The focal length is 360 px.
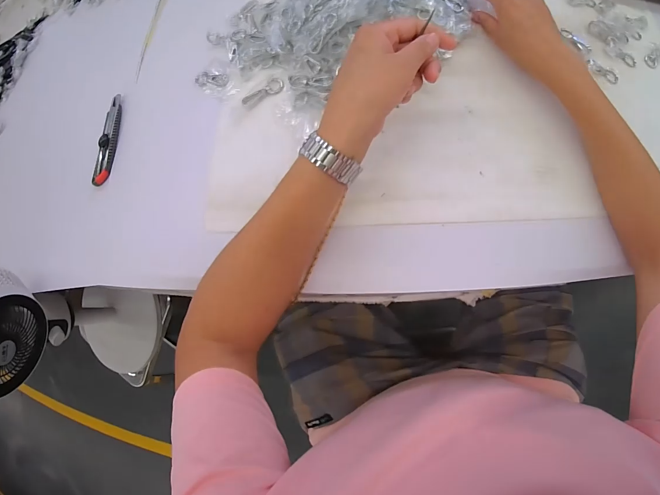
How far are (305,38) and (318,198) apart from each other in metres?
0.24

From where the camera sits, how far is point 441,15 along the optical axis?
34.8 cm

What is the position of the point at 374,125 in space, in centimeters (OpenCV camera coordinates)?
(3.6, -10.4, 29.0)

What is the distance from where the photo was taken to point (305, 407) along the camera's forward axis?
508 millimetres

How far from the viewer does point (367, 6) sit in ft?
1.17

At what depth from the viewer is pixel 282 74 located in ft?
1.38

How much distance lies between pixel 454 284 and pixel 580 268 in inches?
5.75

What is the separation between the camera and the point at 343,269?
1.261ft

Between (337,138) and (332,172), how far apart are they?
28 mm

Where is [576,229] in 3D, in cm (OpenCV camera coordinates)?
(26.4, -1.6, 31.9)

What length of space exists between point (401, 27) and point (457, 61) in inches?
5.26

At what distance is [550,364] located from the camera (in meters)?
0.42

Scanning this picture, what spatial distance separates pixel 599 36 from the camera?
13.45 inches

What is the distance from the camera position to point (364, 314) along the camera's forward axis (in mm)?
550

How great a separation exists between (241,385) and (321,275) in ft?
0.51

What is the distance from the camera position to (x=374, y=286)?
0.38m

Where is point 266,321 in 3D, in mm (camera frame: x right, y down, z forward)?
(-62, 70, 333)

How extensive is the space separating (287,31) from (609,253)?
48.8 cm
